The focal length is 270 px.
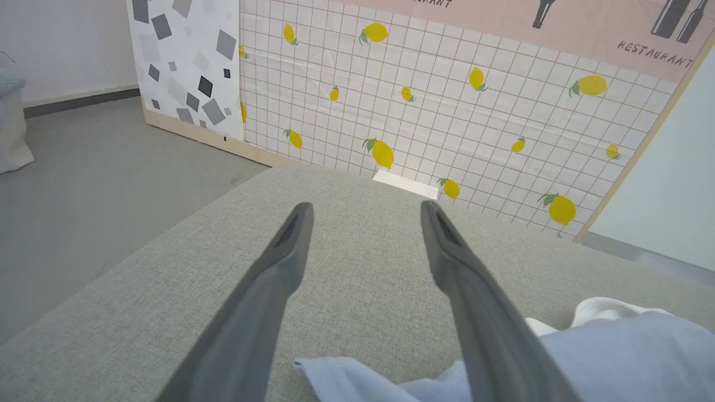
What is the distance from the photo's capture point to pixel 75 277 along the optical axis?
1.985 ft

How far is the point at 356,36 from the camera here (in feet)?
2.630

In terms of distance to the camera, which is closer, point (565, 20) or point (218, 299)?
point (218, 299)

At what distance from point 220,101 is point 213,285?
101.9 cm

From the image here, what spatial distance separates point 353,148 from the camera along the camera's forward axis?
97.3cm

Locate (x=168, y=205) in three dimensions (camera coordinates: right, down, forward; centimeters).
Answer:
(-61.1, 5.3, 86.5)

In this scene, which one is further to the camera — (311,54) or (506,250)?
(311,54)

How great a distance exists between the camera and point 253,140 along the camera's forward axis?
3.627 feet

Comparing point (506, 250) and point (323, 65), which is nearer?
point (506, 250)

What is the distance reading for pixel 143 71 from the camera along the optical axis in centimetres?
112.2

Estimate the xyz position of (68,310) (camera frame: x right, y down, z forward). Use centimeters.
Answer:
(-23.3, 9.9, 20.5)

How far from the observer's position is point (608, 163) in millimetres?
736

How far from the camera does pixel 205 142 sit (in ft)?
3.965

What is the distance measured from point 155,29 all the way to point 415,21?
985mm

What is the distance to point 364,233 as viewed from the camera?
1.045 ft

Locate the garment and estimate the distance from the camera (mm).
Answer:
(614,358), 172 mm

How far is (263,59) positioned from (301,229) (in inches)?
39.35

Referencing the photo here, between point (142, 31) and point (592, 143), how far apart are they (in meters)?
1.608

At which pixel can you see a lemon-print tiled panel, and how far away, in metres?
[447,100], 0.803 metres
